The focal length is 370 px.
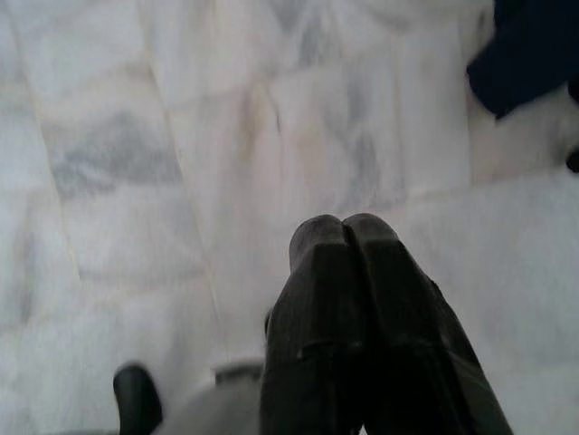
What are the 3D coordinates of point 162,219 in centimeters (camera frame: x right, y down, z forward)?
(-24.3, 1.7, 68.7)

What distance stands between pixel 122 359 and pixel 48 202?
333 mm

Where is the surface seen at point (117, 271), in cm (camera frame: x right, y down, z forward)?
(-32.7, 11.4, 68.2)

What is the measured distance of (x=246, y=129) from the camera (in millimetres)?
699

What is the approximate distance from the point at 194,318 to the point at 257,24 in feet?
1.893

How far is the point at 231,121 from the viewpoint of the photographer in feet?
2.300

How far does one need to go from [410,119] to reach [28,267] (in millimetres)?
782

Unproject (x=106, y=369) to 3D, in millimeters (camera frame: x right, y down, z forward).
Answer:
(-342, 293, 669)

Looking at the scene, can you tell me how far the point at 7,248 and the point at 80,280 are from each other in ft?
0.525

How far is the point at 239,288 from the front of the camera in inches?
26.37

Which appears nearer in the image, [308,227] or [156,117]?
[308,227]

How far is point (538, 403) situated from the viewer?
656mm

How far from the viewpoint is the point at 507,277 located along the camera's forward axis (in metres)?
0.667

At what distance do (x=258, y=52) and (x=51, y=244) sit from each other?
0.545 meters

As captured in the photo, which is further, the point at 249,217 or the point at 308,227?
the point at 249,217

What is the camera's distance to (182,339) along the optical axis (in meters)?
0.666

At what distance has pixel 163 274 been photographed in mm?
677

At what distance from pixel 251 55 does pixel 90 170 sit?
1.257ft

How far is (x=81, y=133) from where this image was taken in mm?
712

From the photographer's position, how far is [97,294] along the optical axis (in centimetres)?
68.1
